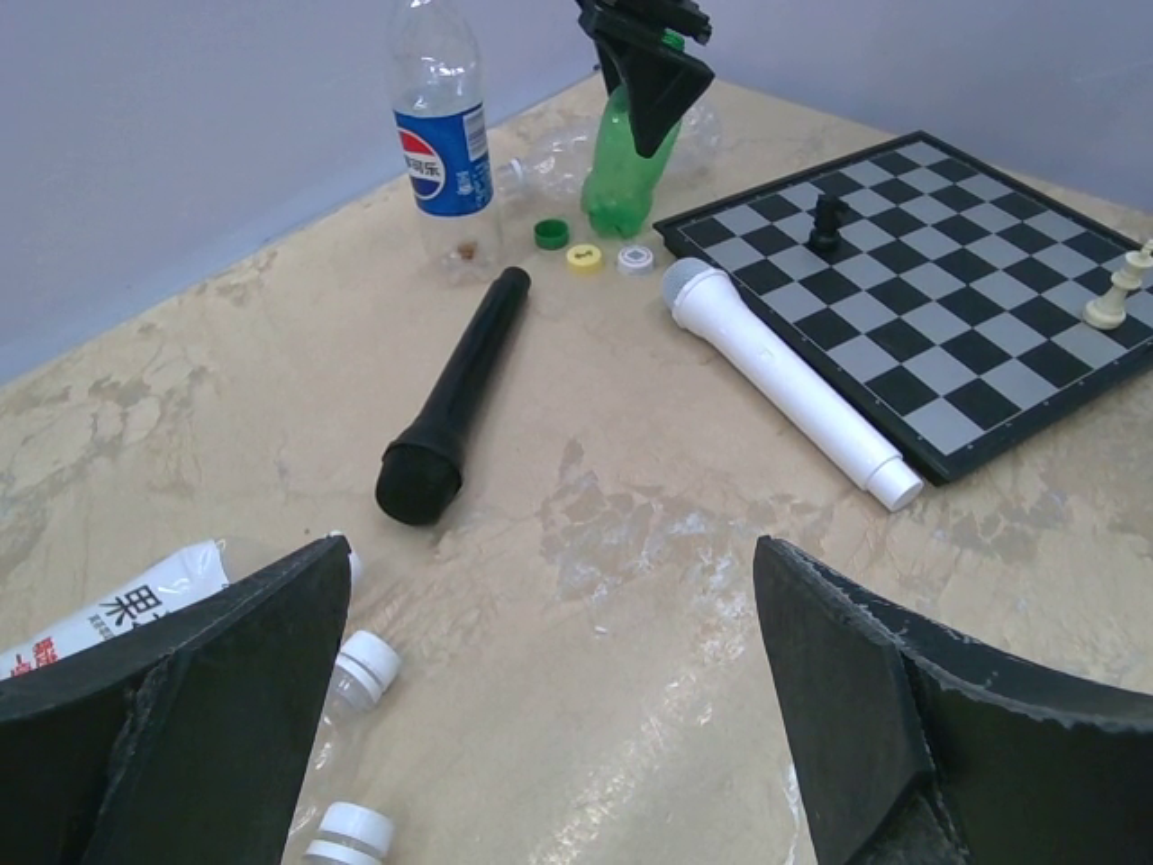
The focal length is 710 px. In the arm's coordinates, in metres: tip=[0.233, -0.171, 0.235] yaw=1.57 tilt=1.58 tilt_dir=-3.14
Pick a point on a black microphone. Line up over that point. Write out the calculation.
Black microphone: at (422, 473)
Where the gripper would land: (590, 827)
Error right in the picture ≈ -0.092 m
Error up in the picture ≈ 0.171 m
Picture right, in the arm's axes = (cos(yaw), sin(yaw)) = (cos(1.57), sin(1.57)) = (0.001, 1.000)
Picture up, in the arm's axes = (-sin(yaw), cos(yaw)) = (-1.000, 0.001)
Move = error right * picture right + error up * picture up = -0.092 * (0.001, 1.000) + 0.171 * (-1.000, 0.001) = (-0.171, -0.092) m
Target = tip + move = (0.233, -0.171) + (-0.171, -0.092) = (0.062, -0.263) m
Length of the move = sqrt((-0.171)^2 + (-0.092)^2) = 0.194 m
Lined up before moving (within 0.02 m)? 0.194 >= 0.02, so no
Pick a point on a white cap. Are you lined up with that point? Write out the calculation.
White cap: at (366, 656)
Where the gripper would land: (590, 827)
Error right in the picture ≈ -0.105 m
Error up in the picture ≈ 0.066 m
Picture right, in the arm's axes = (cos(yaw), sin(yaw)) = (cos(1.57), sin(1.57)) = (0.001, 1.000)
Picture up, in the arm's axes = (-sin(yaw), cos(yaw)) = (-1.000, 0.001)
Move = error right * picture right + error up * picture up = -0.105 * (0.001, 1.000) + 0.066 * (-1.000, 0.001) = (-0.066, -0.105) m
Target = tip + move = (0.233, -0.171) + (-0.066, -0.105) = (0.167, -0.276) m
Length of the move = sqrt((-0.066)^2 + (-0.105)^2) = 0.124 m
Lined up (within 0.02 m)? 0.124 >= 0.02, so no
